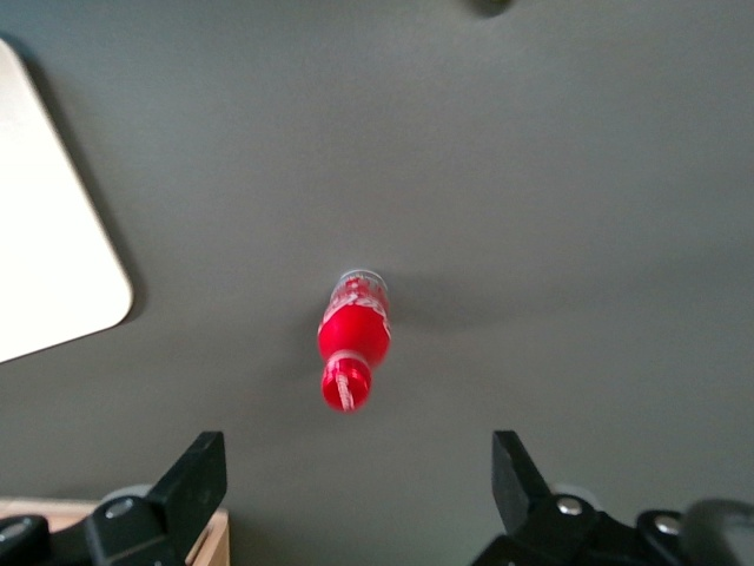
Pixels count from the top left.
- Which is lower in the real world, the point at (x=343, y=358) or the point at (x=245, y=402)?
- the point at (x=245, y=402)
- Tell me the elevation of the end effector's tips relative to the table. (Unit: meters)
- 0.267 metres
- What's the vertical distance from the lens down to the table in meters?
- 0.404 metres
